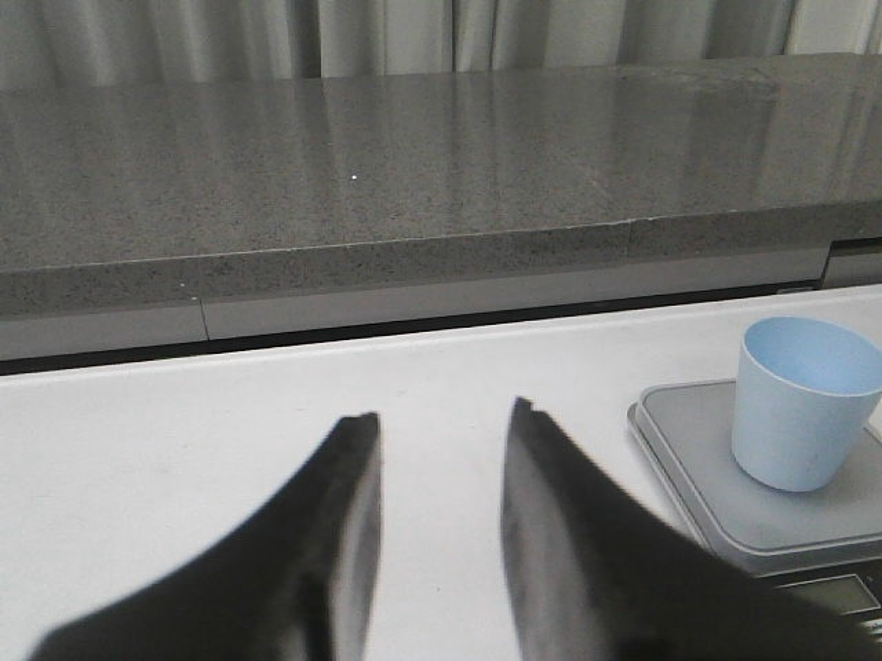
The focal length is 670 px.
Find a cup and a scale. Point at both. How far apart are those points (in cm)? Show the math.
Cup: at (809, 375), depth: about 40.4 cm
Scale: at (813, 544), depth: about 37.3 cm
Offset across the image: about 9.0 cm
Depth offset = 40.4 - 37.3 = 3.1 cm
Total distance = sqrt(offset across the image^2 + depth offset^2) = sqrt(9.0^2 + 3.1^2) = 9.5 cm
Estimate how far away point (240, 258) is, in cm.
55.2
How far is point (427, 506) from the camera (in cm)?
44.5
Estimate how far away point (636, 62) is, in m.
1.21
